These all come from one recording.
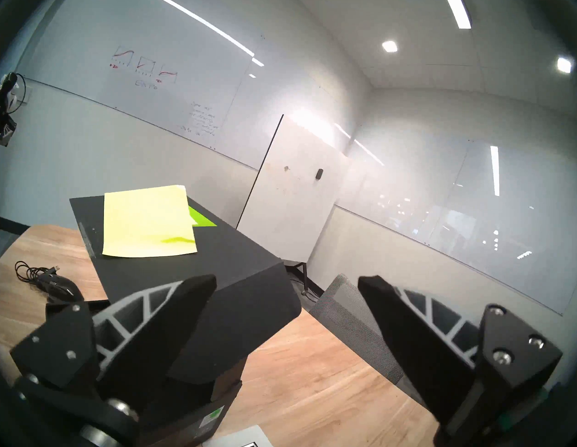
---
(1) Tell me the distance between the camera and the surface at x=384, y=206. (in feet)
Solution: 8.6 feet.
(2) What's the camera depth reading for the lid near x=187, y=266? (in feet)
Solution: 0.6 feet.
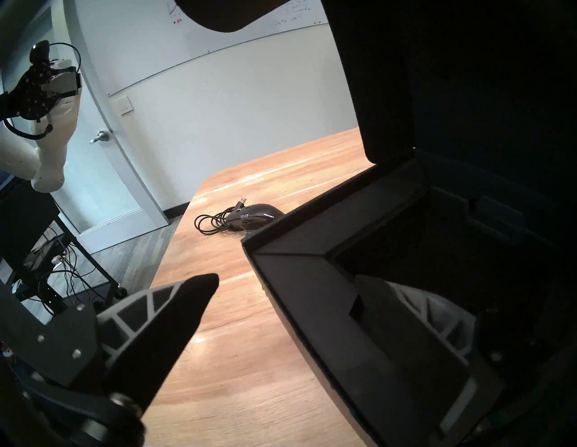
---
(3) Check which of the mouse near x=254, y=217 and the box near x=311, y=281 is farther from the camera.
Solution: The mouse.
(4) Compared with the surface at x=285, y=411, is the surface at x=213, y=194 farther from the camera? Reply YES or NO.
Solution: YES.
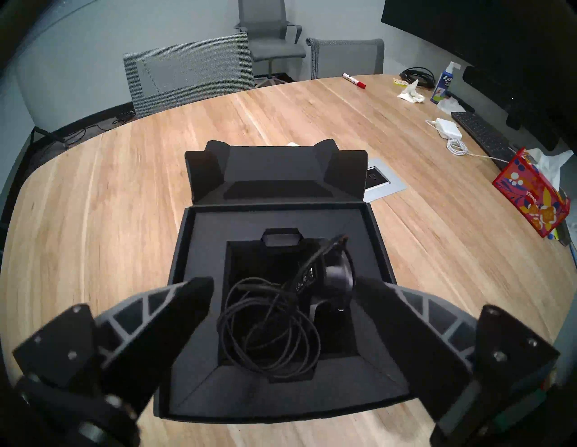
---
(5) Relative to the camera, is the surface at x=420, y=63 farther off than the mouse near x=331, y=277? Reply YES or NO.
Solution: YES.
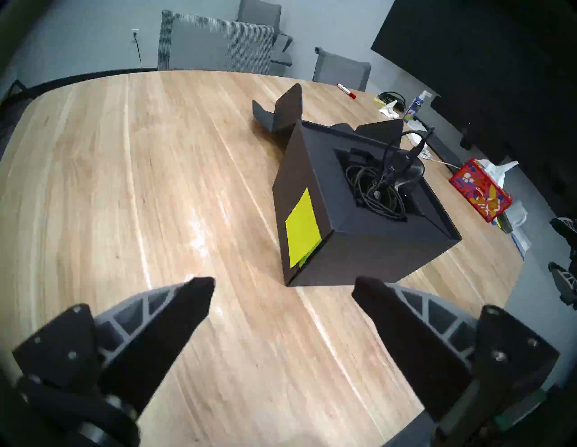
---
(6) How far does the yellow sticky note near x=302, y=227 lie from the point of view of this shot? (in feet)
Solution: 0.9 feet.
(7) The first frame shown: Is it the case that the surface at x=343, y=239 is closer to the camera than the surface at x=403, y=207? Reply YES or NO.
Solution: NO.
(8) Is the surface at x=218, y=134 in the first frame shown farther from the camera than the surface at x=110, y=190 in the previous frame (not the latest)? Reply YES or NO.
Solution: YES.
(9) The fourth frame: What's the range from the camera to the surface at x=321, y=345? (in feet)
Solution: 1.0 feet.
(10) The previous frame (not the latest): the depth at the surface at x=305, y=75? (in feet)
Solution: 6.7 feet.
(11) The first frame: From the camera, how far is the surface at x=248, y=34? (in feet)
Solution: 5.9 feet.
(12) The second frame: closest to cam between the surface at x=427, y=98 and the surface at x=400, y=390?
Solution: The surface at x=400, y=390.
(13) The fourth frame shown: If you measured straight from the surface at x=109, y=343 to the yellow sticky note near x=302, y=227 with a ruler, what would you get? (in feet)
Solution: 0.8 feet.
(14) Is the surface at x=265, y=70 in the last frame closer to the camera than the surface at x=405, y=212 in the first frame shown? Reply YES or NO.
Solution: YES.
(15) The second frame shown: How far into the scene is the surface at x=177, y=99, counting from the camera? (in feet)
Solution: 5.3 feet.
